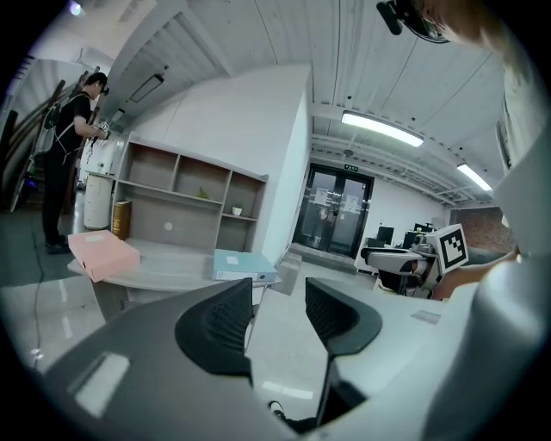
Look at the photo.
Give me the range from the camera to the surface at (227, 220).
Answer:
about 879 mm
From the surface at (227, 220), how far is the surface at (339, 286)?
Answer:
about 895 mm
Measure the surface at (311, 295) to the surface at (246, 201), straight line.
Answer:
about 906 mm
